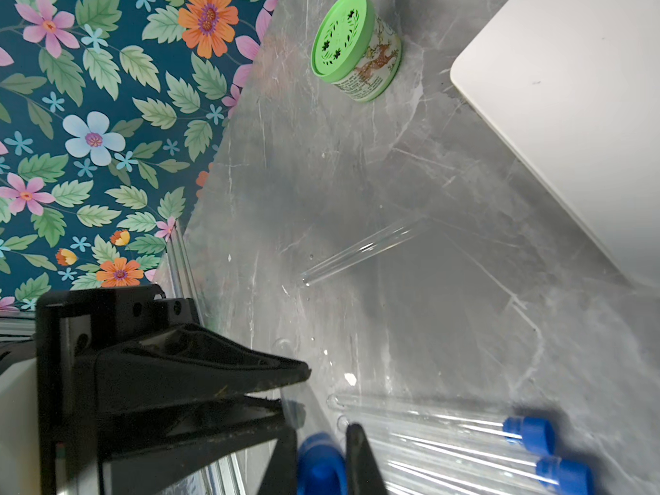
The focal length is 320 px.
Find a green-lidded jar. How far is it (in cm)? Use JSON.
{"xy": [356, 45], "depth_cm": 25.7}
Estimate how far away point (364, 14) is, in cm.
25.3
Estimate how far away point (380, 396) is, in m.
0.240
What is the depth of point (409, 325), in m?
0.233
